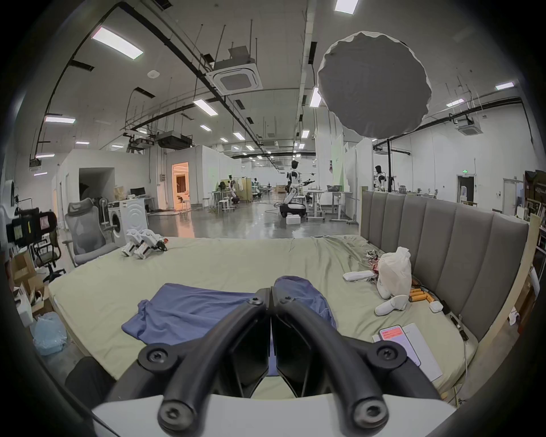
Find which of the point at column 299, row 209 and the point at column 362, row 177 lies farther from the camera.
the point at column 299, row 209
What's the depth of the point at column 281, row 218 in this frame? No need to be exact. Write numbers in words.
four hundred fifty-one centimetres
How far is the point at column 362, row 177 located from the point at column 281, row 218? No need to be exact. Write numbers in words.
two hundred forty centimetres
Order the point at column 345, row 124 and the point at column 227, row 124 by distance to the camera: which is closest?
the point at column 345, row 124
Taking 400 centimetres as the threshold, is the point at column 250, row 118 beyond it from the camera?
yes
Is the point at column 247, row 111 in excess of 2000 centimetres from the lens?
no
